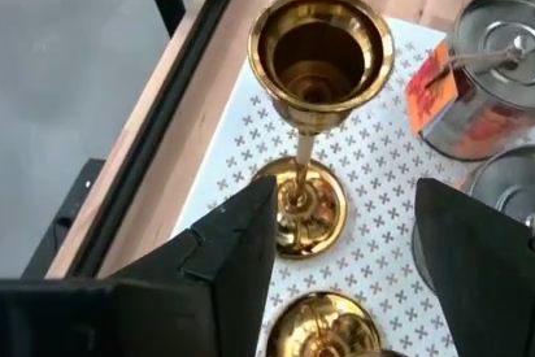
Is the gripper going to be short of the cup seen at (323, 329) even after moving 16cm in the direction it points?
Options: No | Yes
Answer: No
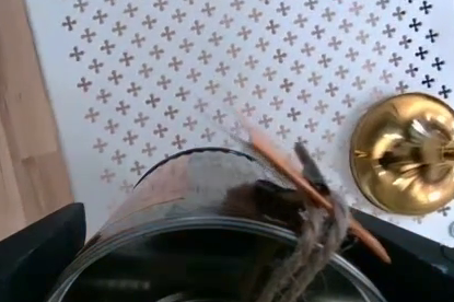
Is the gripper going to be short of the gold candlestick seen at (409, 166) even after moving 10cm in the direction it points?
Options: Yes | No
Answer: No
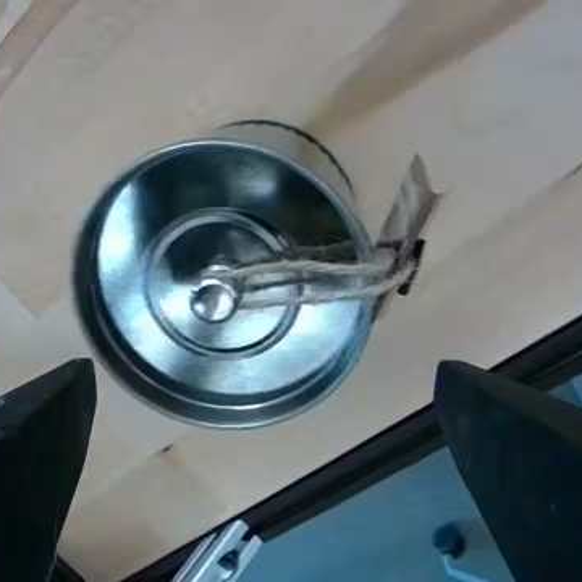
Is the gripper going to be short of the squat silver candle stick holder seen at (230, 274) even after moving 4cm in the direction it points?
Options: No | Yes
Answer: No
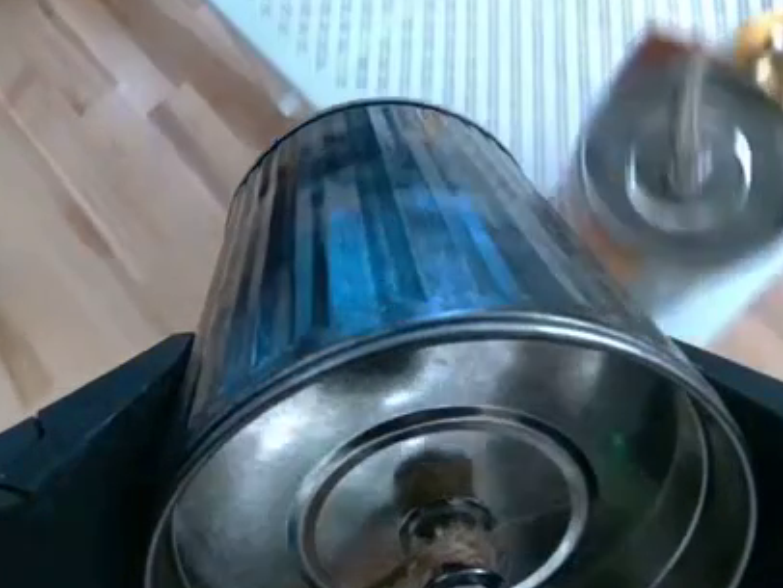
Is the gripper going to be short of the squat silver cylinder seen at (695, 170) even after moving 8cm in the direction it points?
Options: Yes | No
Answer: Yes
